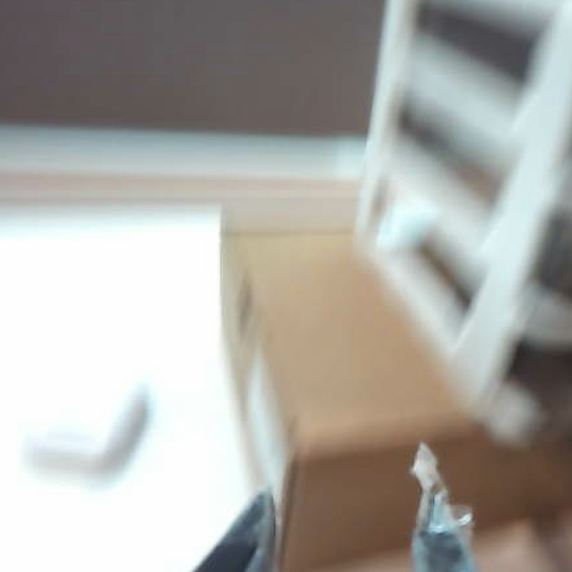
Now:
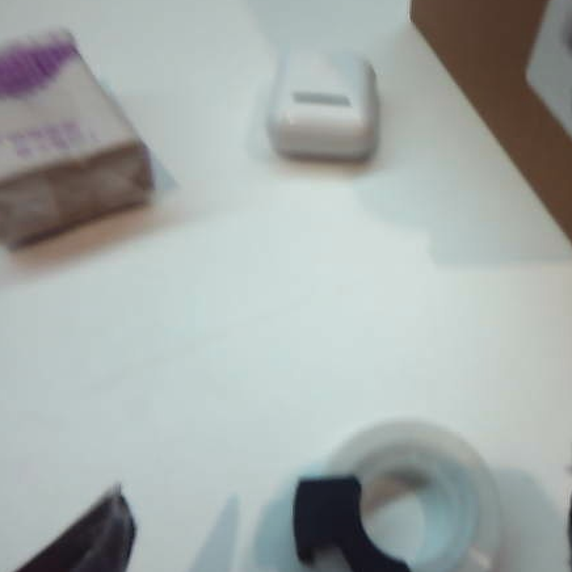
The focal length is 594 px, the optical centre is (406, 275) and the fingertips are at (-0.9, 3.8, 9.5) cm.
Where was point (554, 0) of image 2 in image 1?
[256, 363]
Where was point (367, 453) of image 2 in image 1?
out of view
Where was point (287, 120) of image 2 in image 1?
[43, 448]
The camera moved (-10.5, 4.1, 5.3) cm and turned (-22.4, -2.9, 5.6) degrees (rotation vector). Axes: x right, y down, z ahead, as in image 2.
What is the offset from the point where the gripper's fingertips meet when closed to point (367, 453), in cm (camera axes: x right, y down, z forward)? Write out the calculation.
Match in image 1: out of view, so can't triangulate
Depth by eye: about 15.7 cm
Right of the camera = (x - centre x) * depth / focal length = (367 - 406) * 15.7 / 594 = -1.0 cm
Down from the camera = (y - centre y) * depth / focal length = (453 - 275) * 15.7 / 594 = 4.7 cm
Offset = (right, down, depth) - fingertips = (-1.0, 4.7, 15.7) - (-0.9, 3.8, 9.5) = (-0.1, 0.9, 6.2) cm
Would closing now pinch that exact spot? no
